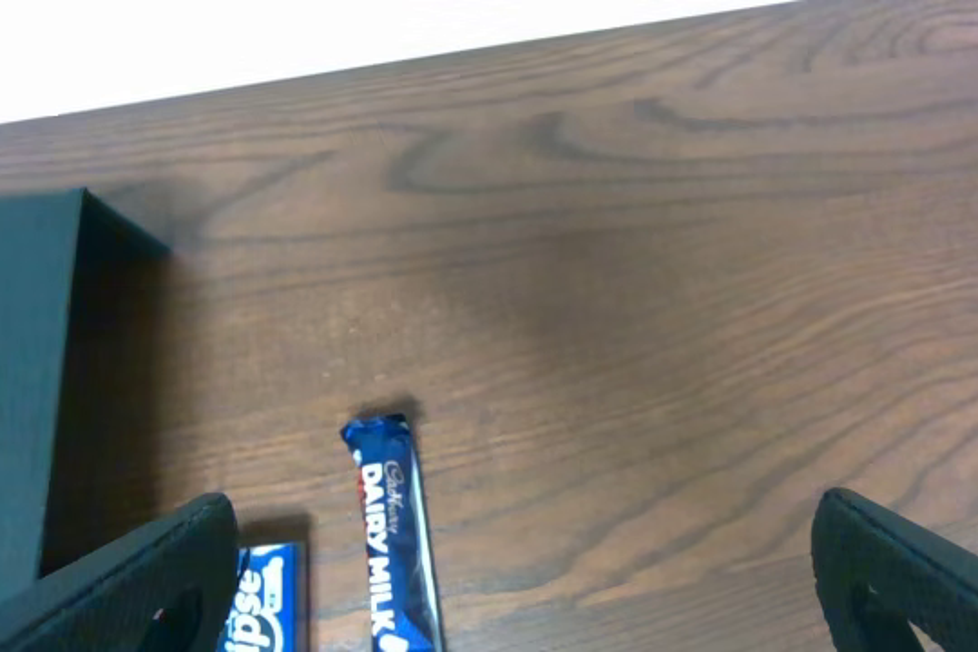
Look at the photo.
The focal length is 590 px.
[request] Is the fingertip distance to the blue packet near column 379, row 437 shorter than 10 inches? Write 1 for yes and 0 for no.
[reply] 1
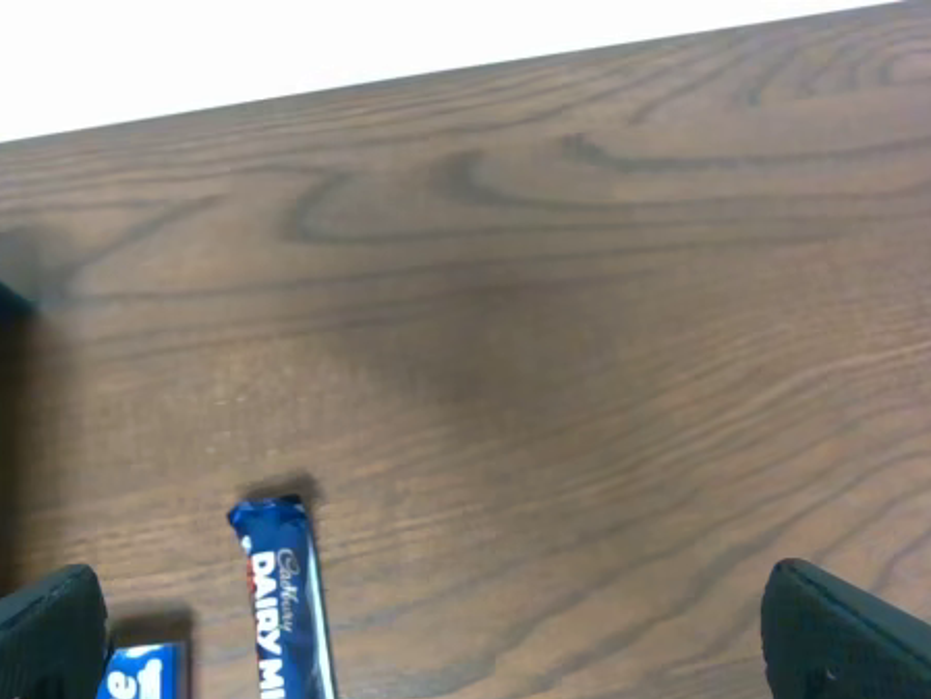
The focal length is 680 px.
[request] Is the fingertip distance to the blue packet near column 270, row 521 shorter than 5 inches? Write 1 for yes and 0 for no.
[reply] 0
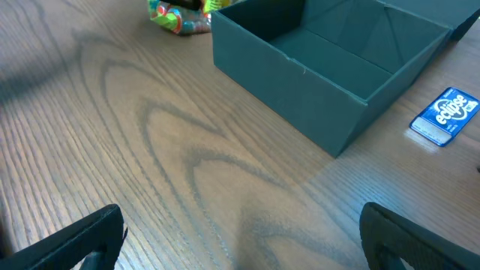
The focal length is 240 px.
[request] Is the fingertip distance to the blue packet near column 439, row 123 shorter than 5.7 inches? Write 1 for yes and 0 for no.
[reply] 0
